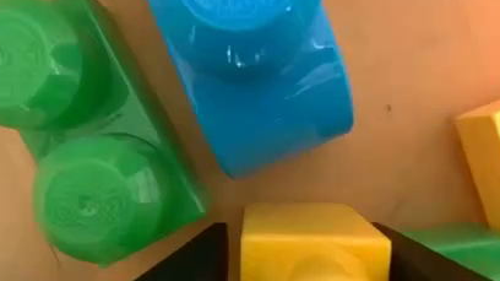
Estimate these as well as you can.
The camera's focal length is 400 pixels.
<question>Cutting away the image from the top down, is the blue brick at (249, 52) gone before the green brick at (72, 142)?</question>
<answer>yes</answer>
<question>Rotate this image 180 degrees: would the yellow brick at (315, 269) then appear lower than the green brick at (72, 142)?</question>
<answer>no</answer>
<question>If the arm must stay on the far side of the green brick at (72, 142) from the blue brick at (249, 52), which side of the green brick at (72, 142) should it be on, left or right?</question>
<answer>left</answer>
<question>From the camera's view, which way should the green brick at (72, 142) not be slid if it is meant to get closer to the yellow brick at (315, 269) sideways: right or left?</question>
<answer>left</answer>
